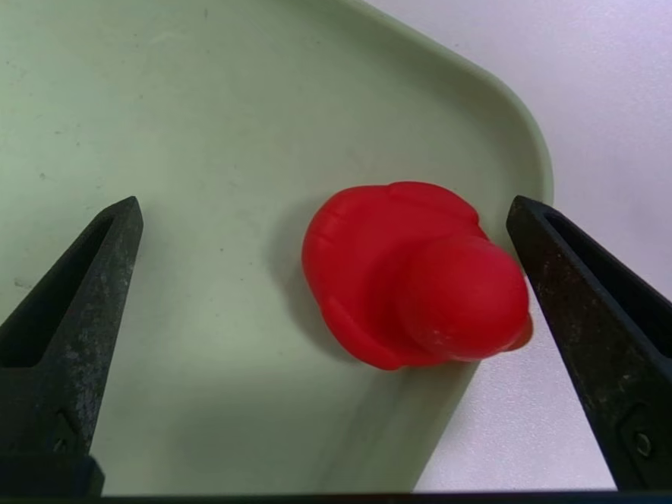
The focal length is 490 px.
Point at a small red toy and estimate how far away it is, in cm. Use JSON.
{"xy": [414, 282], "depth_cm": 10.3}
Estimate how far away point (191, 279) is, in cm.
13.5
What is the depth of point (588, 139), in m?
0.142
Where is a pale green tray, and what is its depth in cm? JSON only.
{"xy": [36, 87], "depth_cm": 13.7}
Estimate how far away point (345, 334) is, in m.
0.118
